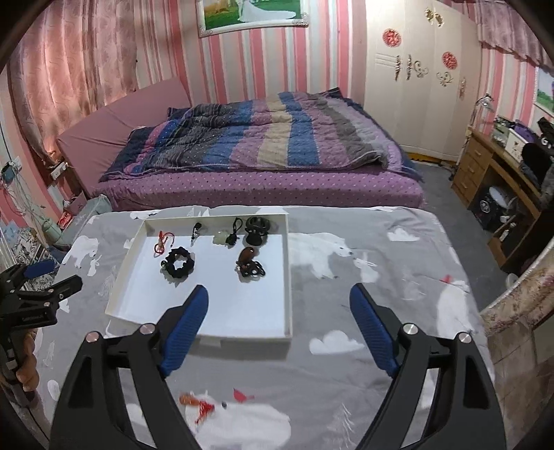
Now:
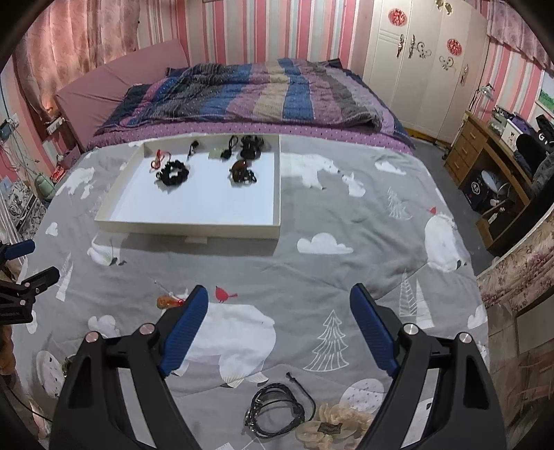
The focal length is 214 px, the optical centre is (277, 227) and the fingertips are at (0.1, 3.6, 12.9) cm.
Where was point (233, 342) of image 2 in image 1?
[253, 435]
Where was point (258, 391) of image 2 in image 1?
out of view
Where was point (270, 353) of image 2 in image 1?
[286, 442]
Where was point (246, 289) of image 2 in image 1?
[263, 391]
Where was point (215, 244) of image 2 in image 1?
[229, 348]
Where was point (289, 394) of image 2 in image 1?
out of view
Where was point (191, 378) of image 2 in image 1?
out of view
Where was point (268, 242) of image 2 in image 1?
[281, 346]
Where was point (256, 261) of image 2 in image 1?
[270, 365]
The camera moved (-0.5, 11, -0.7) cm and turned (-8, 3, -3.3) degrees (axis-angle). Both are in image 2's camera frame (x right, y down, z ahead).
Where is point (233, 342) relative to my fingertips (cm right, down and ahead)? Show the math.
In image 1: (253, 435)
Lens distortion: too large to triangulate
Depth: about 22.0 cm
Right of the camera: about -5.2 cm
Down from the camera: about 13.5 cm
Offset = (right, down, depth) - fingertips = (-5.2, 13.5, 22.0) - (0.1, 3.6, 12.9) = (-5.3, 9.9, 9.1) cm
Between the fingers? no
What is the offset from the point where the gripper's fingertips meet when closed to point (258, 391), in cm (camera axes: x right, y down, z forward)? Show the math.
In image 1: out of view, so can't triangulate
Depth: about 18.7 cm
Right of the camera: about -2.2 cm
Down from the camera: about 18.4 cm
Offset = (right, down, depth) - fingertips = (-2.2, 18.4, 18.7) - (0.1, 3.6, 12.9) = (-2.3, 14.8, 5.8) cm
Between the fingers? no
